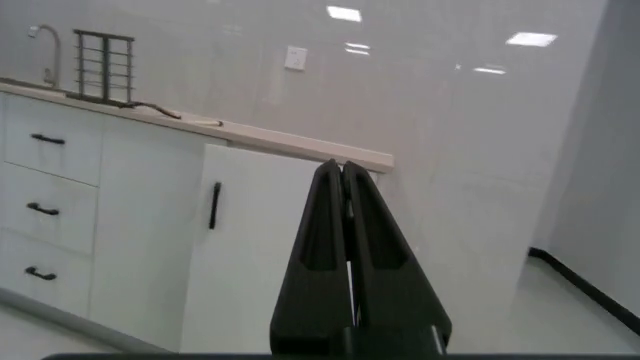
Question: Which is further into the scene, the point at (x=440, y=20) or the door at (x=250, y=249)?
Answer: point at (x=440, y=20)

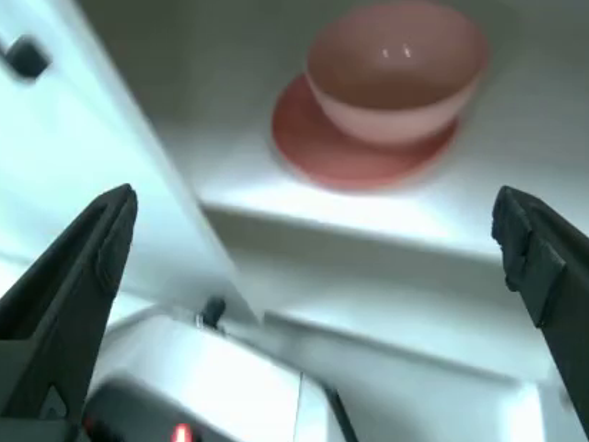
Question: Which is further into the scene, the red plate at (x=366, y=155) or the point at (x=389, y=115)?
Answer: red plate at (x=366, y=155)

